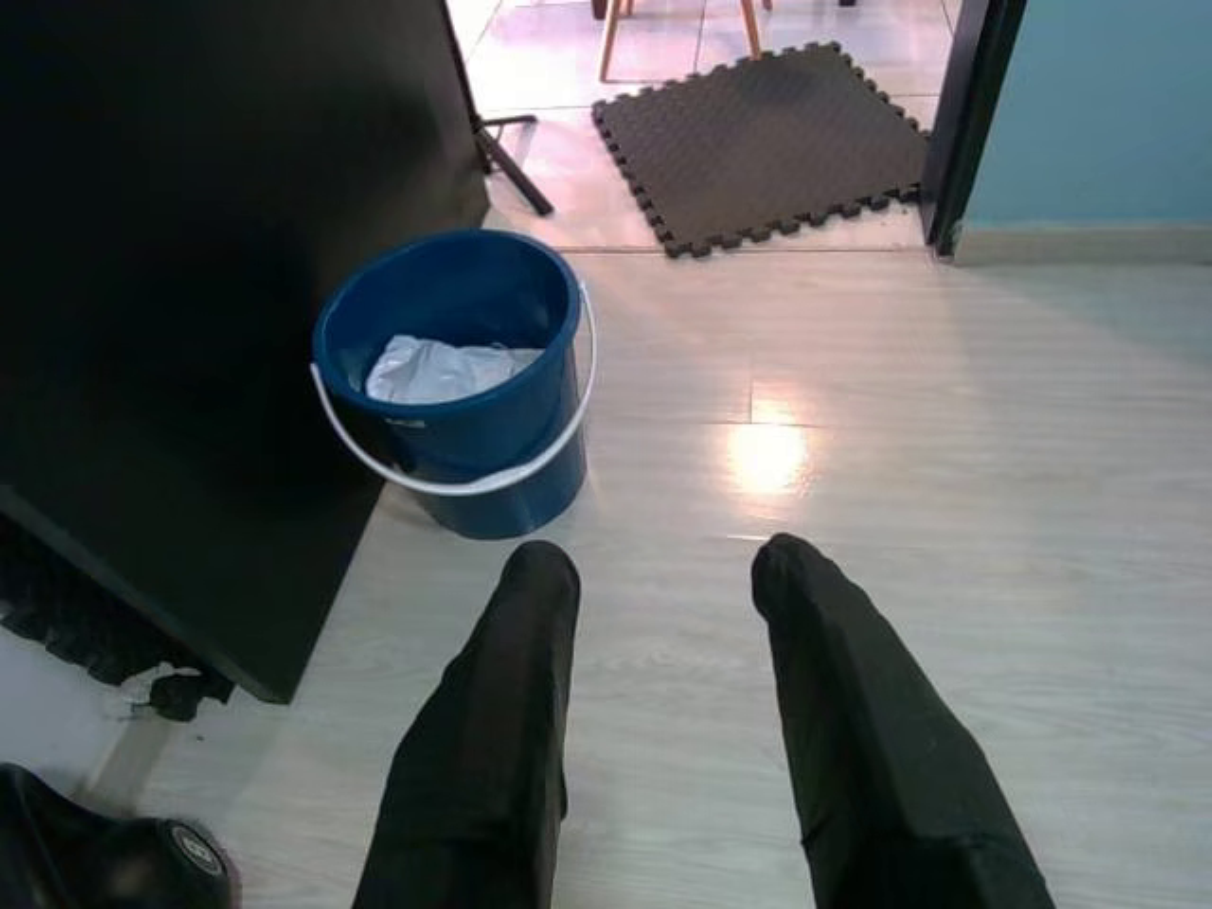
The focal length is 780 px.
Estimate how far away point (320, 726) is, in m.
0.796
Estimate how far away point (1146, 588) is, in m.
0.794
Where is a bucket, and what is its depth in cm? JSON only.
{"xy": [489, 463], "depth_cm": 78.5}
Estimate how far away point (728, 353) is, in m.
1.049
